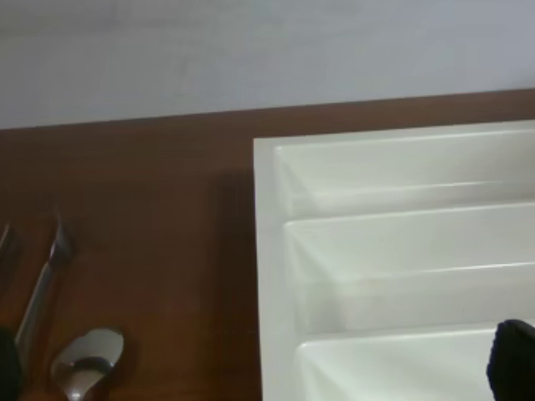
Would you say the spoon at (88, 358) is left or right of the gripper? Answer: Looks like left.
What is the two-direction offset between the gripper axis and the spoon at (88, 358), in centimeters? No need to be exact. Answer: Go 10 centimeters left and 16 centimeters down.
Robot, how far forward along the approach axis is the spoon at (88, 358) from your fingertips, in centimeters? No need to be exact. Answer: Looks like 15 centimeters.
